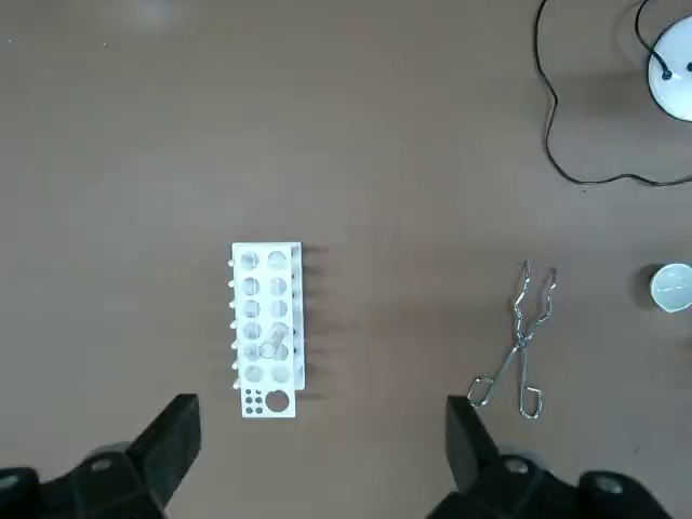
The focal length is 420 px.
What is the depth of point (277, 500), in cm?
65.4
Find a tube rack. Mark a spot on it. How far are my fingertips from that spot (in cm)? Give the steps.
Where the fingertips would meet: pixel (325, 401), depth ≈ 15.6 cm
Tube rack: pixel (267, 327), depth ≈ 52.7 cm
Ahead = object depth - fingertip depth = 52.7 - 15.6 = 37.1 cm
Right of the fingertips ≈ -9.2 cm
Down from the fingertips ≈ 2.7 cm
Total distance = √(ahead² + right² + down²) = √(37.1² + (-9.2)² + 2.7²) = 38.3 cm
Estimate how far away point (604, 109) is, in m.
0.578
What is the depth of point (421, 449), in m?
0.638
